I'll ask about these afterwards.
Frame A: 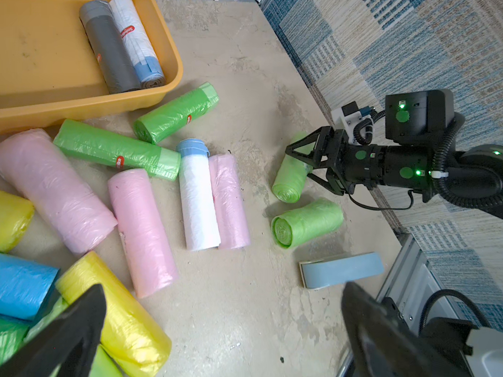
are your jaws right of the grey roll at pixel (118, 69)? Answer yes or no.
yes
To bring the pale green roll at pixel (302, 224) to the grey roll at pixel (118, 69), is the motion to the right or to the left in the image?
left
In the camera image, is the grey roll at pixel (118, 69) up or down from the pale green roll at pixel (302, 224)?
up
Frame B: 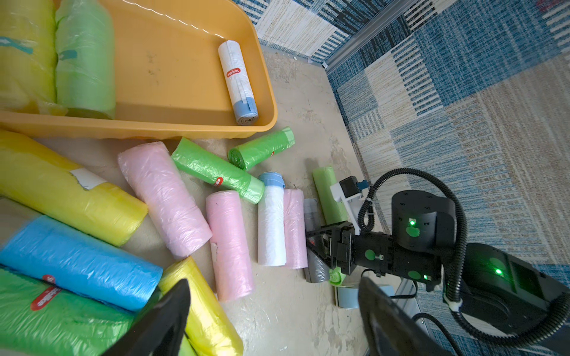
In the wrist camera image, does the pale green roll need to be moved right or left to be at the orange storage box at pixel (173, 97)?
right
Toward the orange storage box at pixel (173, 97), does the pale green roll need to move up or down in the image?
down
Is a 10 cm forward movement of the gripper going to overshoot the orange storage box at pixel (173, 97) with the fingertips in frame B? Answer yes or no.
no
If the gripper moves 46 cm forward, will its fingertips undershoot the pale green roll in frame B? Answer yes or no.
no
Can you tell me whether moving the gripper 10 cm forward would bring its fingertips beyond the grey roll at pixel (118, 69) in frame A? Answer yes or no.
no
